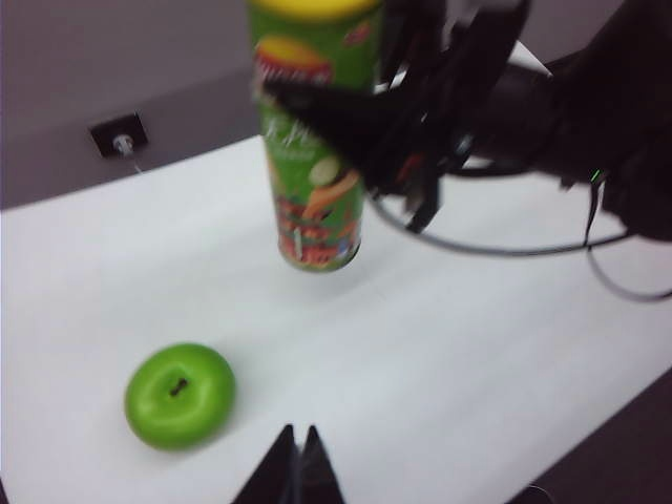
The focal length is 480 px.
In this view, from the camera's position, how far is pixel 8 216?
0.457 metres

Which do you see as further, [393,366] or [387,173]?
[393,366]

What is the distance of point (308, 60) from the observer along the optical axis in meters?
0.227

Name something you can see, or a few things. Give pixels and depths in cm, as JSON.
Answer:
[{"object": "wall socket", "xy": [117, 133], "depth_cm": 88.1}, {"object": "can", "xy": [314, 158], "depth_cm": 27.6}, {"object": "apple", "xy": [179, 395], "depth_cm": 34.5}]

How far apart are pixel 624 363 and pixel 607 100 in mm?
330

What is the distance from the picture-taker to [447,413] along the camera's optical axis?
42.6cm

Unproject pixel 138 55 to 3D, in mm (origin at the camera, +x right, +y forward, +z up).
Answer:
(-334, 773, 320)

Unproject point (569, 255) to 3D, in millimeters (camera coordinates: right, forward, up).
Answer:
(243, 519, -3)

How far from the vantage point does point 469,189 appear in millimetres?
542

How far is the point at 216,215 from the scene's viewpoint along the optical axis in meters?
0.486

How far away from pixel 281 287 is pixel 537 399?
260 millimetres

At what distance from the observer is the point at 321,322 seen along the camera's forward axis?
449 millimetres

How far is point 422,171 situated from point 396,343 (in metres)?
0.247

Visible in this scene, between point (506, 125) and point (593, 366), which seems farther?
point (593, 366)

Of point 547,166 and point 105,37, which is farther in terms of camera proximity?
point 105,37

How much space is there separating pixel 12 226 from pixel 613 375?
0.592m

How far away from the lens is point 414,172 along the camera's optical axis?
23.9 cm

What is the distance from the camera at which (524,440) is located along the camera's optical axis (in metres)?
0.425
